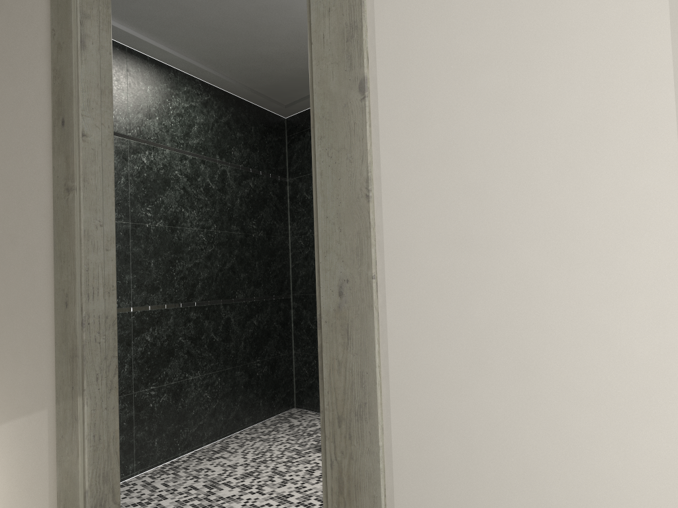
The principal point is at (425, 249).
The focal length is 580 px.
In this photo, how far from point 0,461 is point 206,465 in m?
1.54

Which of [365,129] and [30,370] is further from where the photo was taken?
[30,370]

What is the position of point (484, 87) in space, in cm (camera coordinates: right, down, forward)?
(15, -42, 148)

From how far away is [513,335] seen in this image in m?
1.44

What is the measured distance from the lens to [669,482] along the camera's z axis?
1.32 meters

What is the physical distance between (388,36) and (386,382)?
3.07 feet

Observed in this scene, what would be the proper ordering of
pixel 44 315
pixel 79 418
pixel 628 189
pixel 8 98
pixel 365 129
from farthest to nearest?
pixel 8 98
pixel 44 315
pixel 79 418
pixel 365 129
pixel 628 189

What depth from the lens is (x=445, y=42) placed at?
1519 mm

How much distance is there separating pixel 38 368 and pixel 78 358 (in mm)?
298

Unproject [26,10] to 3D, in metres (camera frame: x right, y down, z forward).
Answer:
(-1.66, -1.00, 2.41)

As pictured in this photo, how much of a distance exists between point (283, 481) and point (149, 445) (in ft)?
3.36

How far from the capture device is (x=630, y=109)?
1369mm

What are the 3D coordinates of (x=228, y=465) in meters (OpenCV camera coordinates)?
(-1.31, 1.43, 3.84)

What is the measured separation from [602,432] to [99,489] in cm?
190

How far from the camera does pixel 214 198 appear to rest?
4.58 meters

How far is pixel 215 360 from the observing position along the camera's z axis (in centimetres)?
448

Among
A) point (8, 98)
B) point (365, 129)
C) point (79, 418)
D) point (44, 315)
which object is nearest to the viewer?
point (365, 129)

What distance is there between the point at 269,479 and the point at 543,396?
2658mm

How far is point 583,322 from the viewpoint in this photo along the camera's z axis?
1387 millimetres

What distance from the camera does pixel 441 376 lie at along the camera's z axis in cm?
149

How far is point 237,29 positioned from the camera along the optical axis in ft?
12.2

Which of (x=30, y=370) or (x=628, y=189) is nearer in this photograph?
(x=628, y=189)
